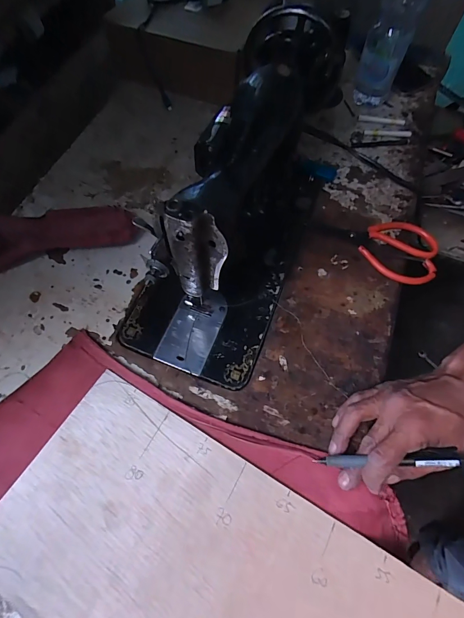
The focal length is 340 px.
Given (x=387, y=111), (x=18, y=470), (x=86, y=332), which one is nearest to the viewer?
(x=18, y=470)

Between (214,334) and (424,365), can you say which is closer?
(214,334)

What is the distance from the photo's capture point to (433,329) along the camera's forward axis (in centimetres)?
121.8

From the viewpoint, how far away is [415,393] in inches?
13.74

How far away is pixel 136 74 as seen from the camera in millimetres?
610

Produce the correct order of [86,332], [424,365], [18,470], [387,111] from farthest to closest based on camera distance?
[424,365], [387,111], [86,332], [18,470]

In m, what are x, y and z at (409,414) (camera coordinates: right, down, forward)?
(0.170, 0.100, 0.334)

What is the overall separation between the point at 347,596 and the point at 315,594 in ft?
0.092

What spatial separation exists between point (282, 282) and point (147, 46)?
1.559 ft

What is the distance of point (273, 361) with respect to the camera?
0.425 m

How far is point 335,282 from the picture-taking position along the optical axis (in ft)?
1.547

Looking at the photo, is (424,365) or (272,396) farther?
(424,365)

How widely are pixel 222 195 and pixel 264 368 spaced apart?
25.7 cm

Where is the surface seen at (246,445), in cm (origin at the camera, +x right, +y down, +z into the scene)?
(1.5, 14.8, 38.2)

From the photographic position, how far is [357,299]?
1.506ft

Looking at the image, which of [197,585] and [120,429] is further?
[120,429]

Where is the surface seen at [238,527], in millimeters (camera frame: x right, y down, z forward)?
(6, 213, 347)

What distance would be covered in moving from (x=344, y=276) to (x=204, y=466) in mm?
302

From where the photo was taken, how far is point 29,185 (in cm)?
61.4

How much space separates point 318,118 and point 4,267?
0.570 meters

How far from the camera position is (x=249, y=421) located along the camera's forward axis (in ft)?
1.297

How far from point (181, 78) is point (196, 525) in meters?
0.671

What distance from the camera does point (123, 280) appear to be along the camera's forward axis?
1.539ft
